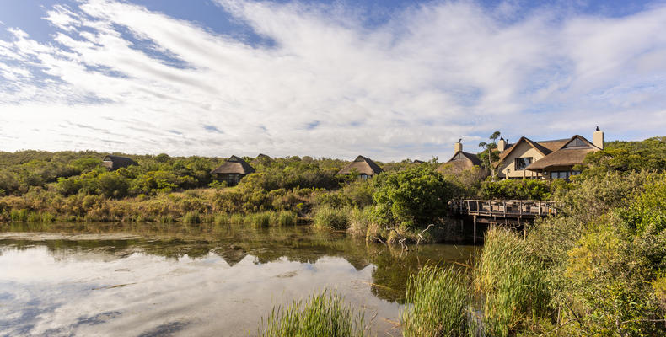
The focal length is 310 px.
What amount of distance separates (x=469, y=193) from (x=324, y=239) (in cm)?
1223

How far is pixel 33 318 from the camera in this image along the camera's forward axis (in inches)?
334

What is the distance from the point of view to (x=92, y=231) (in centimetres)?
2255

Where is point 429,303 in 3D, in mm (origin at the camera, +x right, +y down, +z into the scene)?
(2191, 3072, 6941)

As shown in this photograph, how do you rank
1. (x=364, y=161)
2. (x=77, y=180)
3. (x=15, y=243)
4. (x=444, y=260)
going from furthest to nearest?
1. (x=364, y=161)
2. (x=77, y=180)
3. (x=15, y=243)
4. (x=444, y=260)

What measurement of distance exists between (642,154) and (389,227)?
2043 centimetres

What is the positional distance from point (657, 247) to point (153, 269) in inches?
643

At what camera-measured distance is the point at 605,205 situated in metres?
10.5

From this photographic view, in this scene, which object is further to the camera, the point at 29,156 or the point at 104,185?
the point at 29,156

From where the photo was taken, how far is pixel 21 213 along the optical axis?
2589 cm

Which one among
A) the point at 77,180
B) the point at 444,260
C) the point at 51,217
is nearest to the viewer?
the point at 444,260

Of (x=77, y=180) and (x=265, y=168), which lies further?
(x=265, y=168)

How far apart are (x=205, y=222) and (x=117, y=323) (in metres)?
20.5

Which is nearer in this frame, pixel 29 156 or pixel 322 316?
pixel 322 316

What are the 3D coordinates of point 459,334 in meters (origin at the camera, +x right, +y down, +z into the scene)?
(2.87, 3.75, 6.93)

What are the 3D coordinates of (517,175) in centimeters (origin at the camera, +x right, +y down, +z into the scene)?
(2107, 82, 3497)

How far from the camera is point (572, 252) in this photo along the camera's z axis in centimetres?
679

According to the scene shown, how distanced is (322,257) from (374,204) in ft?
33.0

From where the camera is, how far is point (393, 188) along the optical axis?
20188 millimetres

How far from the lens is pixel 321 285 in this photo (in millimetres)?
11656

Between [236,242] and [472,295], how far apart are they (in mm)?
14872

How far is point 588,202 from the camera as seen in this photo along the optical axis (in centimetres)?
1100

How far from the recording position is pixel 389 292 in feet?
35.7
